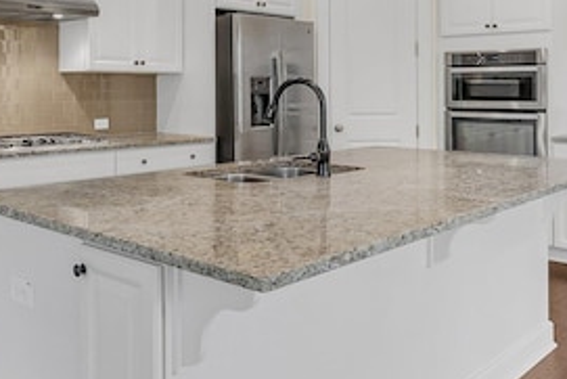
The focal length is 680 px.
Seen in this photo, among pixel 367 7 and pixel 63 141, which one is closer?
pixel 63 141

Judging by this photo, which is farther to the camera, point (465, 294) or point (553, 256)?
point (553, 256)

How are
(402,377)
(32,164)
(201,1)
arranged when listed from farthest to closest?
1. (201,1)
2. (32,164)
3. (402,377)

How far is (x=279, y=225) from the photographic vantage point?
1.62 metres

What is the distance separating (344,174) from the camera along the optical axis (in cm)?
255

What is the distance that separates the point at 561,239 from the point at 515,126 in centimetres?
80

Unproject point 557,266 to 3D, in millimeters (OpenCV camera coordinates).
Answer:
(1787, 482, 4870)

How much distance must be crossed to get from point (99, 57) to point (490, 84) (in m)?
2.78

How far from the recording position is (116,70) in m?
4.07

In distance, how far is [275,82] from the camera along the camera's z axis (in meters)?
4.61

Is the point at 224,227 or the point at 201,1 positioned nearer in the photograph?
the point at 224,227

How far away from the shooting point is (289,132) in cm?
467

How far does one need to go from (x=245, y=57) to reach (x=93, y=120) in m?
1.08

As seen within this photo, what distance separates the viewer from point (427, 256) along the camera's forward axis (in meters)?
2.34

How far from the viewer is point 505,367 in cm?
294

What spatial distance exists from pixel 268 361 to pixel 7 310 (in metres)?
0.74

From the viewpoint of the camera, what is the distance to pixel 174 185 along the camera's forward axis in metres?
2.22

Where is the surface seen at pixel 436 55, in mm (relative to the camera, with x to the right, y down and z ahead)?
(1120, -1007, 5131)

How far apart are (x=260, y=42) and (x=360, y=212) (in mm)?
2878

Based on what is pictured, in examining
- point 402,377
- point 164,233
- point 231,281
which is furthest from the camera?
point 402,377

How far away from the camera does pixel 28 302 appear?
5.90 feet

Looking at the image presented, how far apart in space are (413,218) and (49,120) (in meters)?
2.95

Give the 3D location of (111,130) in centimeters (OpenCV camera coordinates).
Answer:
(-115, -39, 444)
